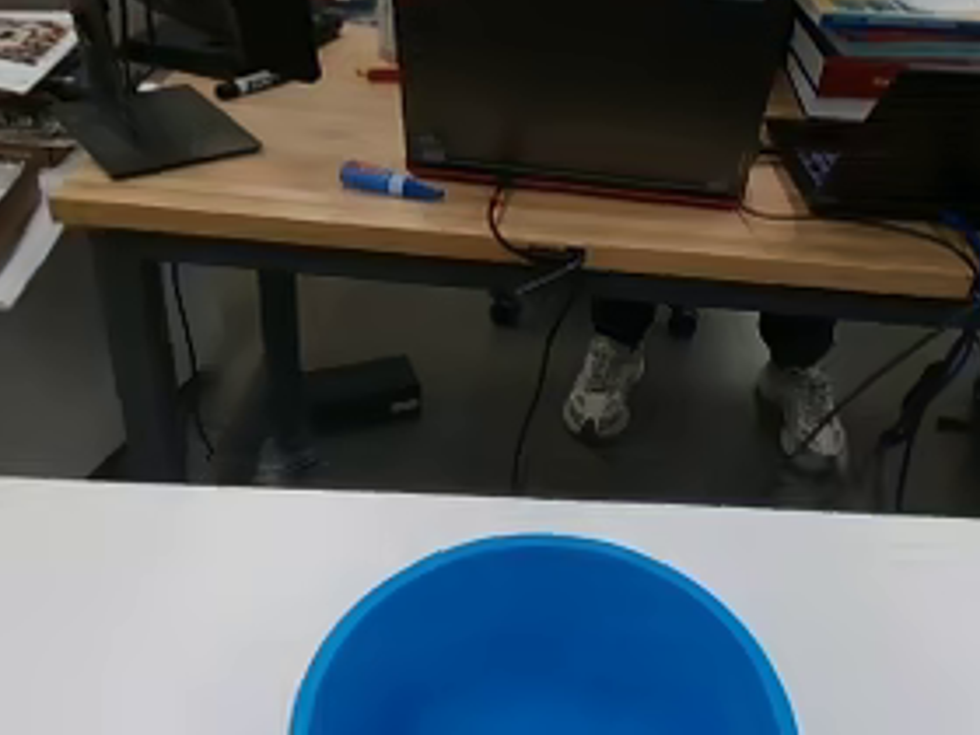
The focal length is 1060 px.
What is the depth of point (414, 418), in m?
2.016
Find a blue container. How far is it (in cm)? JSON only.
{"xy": [512, 635], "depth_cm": 43.7}
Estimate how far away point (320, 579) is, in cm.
52.1
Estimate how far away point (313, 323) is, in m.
2.238
